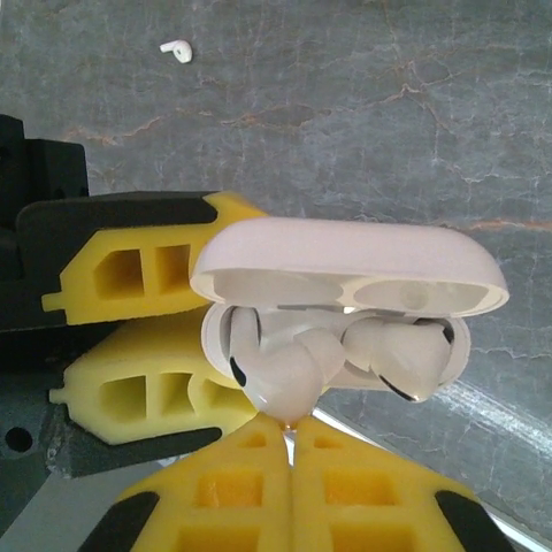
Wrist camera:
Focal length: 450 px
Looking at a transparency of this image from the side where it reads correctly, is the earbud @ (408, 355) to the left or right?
Right.
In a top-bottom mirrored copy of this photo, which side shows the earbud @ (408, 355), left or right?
Right.
